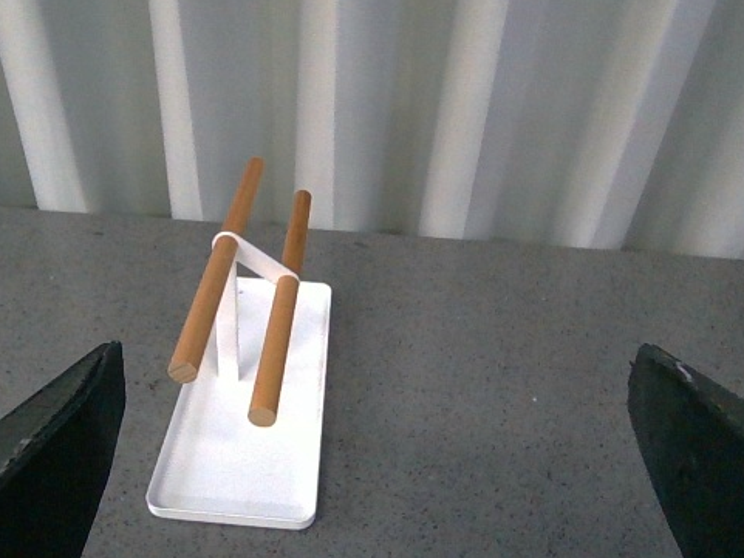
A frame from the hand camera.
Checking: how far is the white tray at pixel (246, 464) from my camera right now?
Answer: The range from the camera to the white tray at pixel (246, 464) is 41.7 cm.
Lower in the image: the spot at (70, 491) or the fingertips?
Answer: In the image, the spot at (70, 491) appears lower than the fingertips.
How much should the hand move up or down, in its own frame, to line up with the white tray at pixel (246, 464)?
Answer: Aligning the fingers with the white tray at pixel (246, 464), as seen in the wrist camera, takes a vertical move of 27.1 cm down.
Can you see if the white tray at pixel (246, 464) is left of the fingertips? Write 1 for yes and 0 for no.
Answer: 1
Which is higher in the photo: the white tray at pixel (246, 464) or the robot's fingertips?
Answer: The robot's fingertips are higher in the photo.
